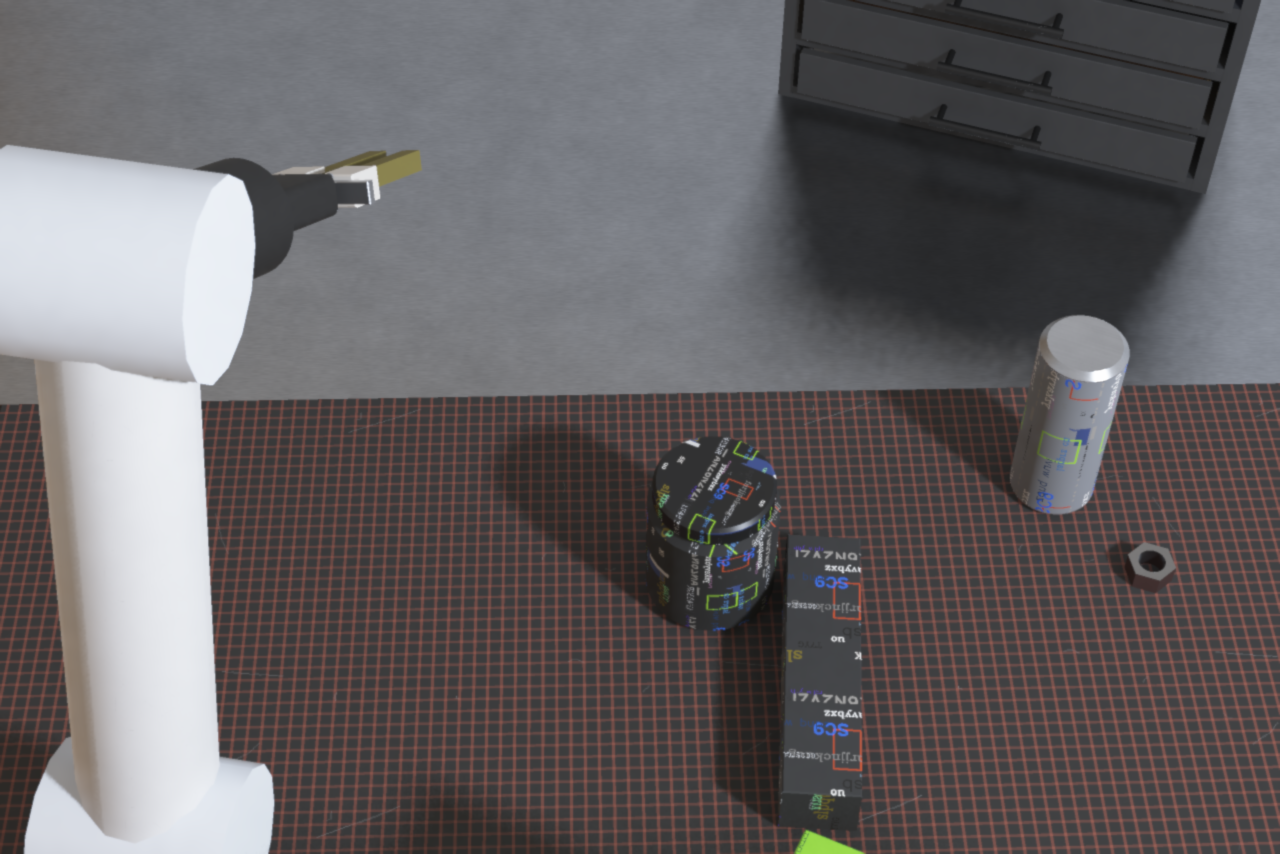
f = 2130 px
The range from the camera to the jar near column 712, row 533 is 1.21 meters.
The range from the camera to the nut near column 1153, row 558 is 1.31 meters.
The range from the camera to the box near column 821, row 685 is 1.21 meters.
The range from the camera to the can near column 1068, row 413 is 1.27 meters.
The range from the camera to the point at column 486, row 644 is 1.28 meters.
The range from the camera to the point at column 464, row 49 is 2.67 meters.
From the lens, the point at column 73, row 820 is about 1.01 meters away.
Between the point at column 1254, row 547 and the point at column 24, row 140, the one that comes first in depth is the point at column 1254, row 547.
